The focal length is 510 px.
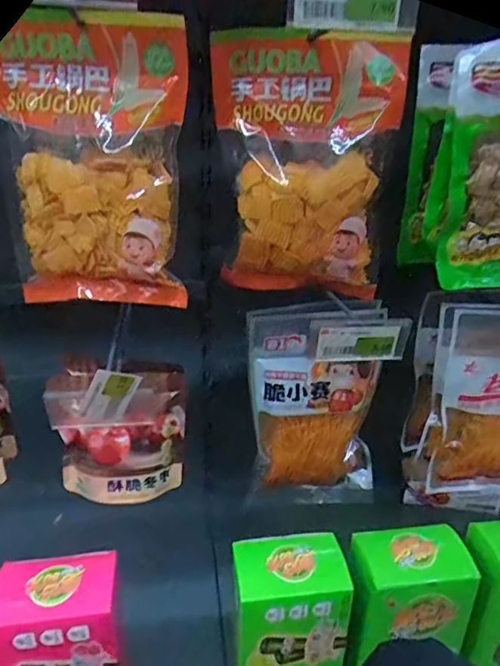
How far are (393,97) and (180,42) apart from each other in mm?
206

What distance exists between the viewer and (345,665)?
584 millimetres

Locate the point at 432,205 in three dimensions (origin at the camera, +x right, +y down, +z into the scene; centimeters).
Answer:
(19.5, -13.7, 54.9)

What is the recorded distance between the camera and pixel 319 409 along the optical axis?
2.077 feet

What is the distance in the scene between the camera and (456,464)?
0.690m

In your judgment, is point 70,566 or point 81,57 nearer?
point 81,57

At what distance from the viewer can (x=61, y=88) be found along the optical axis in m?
0.463

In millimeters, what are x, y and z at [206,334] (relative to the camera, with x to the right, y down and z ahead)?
(-71, 2, 836)

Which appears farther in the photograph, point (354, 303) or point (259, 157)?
point (354, 303)

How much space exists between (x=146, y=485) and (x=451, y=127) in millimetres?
514

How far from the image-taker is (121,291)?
1.745ft

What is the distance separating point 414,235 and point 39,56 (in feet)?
1.476

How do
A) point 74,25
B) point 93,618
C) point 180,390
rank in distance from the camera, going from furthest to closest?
1. point 180,390
2. point 93,618
3. point 74,25

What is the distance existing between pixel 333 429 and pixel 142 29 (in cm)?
48.0

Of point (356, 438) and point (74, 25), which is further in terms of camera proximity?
point (356, 438)

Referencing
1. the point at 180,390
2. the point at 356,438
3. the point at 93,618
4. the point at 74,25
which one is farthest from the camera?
the point at 356,438

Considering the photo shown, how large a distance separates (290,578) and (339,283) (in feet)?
1.057

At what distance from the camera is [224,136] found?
0.530 metres

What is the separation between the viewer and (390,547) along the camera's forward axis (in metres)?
0.580

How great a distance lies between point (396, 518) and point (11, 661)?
27.54 inches

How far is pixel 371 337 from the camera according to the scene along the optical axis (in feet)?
1.637

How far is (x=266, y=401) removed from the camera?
2.053ft

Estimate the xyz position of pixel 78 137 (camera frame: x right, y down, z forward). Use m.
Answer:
(-0.158, -0.181, 0.474)
